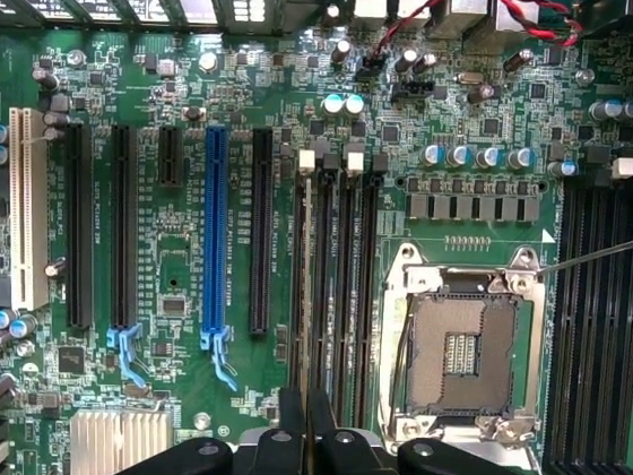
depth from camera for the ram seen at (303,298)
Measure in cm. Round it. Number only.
21

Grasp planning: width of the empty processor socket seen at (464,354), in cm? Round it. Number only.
5

